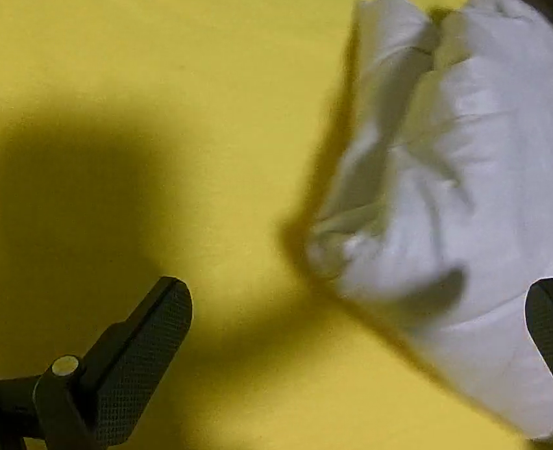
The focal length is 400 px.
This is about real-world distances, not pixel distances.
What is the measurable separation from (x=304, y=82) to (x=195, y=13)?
0.261 feet

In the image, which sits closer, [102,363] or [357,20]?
[102,363]

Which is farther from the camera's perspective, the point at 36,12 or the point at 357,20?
the point at 357,20

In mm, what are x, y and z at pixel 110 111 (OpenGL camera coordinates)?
(-80, 49, -174)

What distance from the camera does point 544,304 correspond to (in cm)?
8.8

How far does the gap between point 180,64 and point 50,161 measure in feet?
0.280

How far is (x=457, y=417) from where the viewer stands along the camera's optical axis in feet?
0.667

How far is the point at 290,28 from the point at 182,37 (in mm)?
77

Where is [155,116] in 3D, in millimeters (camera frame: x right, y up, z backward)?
(-60, 50, -185)

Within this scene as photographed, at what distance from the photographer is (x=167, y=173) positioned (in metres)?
0.182

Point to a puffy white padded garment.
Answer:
(497,183)

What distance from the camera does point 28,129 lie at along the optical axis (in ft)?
0.501

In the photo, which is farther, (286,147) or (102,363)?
(286,147)

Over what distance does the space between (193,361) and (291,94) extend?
155 mm

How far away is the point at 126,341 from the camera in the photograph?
0.284ft

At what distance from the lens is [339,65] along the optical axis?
0.824ft

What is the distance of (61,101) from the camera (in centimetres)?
16.3

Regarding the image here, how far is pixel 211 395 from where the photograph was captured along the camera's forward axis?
0.162 meters

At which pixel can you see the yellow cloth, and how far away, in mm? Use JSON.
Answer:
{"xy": [140, 53], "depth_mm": 187}
